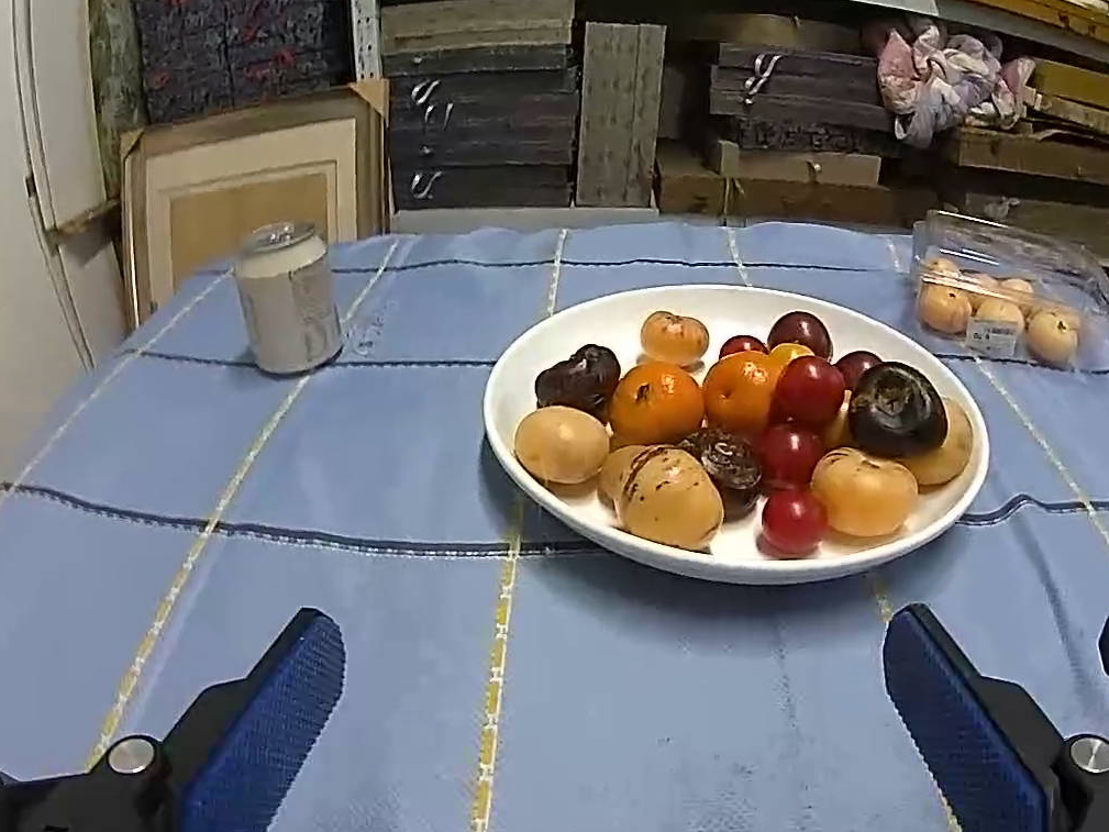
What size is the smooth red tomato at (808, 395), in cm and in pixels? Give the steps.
Real span: about 3.1 cm
Endpoints: (804, 423), (814, 356)
Span in the image = sqrt((814 - 804)^2 + (423 - 356)^2) = 68 px
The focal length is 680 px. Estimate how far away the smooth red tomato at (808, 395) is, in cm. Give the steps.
Distance from the camera = focal length * real span / span in the image = 680 * 3.1 / 68 = 31.0 cm
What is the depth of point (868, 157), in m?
1.288
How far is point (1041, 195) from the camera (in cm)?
123.7
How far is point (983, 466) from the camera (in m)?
0.283
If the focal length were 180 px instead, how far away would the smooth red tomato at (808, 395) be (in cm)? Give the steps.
Distance from the camera = focal length * real span / span in the image = 180 * 3.1 / 68 = 8.2 cm
